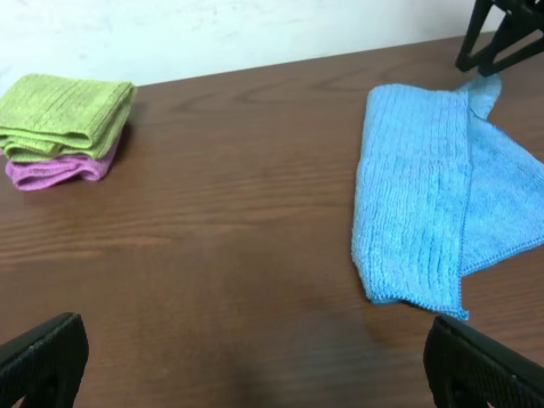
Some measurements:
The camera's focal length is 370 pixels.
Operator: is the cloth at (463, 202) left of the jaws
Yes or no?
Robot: no
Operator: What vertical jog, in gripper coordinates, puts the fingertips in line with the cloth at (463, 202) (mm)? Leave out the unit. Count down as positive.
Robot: 62
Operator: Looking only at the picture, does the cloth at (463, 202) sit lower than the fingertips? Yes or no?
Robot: no
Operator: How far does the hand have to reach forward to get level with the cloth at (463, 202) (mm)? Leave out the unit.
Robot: 207
